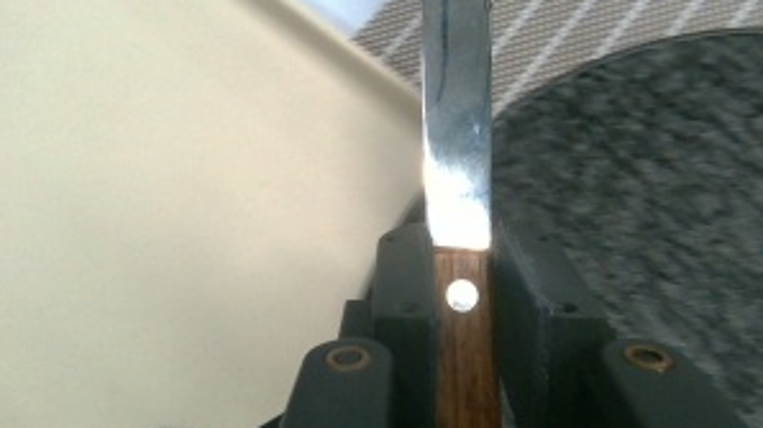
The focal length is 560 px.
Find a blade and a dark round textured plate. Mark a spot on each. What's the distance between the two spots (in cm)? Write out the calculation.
Blade: pixel (454, 57), depth ≈ 9.6 cm
Dark round textured plate: pixel (730, 162), depth ≈ 14.1 cm
Offset in the image plane ≈ 7.5 cm
Depth offset = 14.1 − 9.6 = 4.5 cm
Distance = √(offset in the image plane² + depth offset²) = √(7.5² + 4.5²) = 8.7 cm
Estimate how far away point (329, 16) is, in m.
0.18
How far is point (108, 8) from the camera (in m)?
0.18
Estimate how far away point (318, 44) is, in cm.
16.6
